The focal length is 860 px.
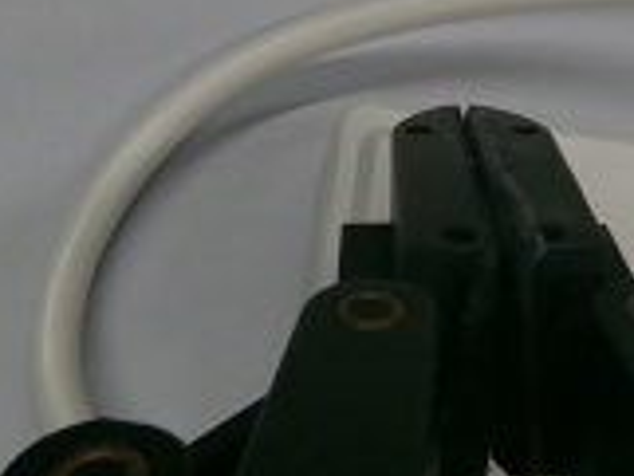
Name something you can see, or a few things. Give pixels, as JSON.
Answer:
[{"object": "cable", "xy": [222, 76]}]

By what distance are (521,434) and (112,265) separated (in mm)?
82

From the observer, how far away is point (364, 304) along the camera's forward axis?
0.08 meters

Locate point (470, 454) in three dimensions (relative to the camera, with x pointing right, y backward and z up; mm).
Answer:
(15, -85, -21)

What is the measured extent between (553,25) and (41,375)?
10.5cm

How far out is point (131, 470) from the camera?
0.06m

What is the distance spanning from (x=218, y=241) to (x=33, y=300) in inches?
1.20

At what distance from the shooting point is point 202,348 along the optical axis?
0.14 metres

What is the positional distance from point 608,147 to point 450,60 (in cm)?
3.9

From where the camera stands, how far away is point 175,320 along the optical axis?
142mm

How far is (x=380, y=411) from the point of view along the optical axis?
0.210ft

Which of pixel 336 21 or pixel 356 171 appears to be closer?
pixel 356 171

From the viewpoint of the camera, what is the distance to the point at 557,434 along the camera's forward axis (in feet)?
0.27

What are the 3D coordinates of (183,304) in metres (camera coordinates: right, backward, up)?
(-0.021, -0.143, -0.011)

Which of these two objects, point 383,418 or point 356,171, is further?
point 356,171

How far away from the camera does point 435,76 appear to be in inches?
5.93

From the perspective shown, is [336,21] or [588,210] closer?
[588,210]

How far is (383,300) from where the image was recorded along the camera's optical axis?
0.252 feet
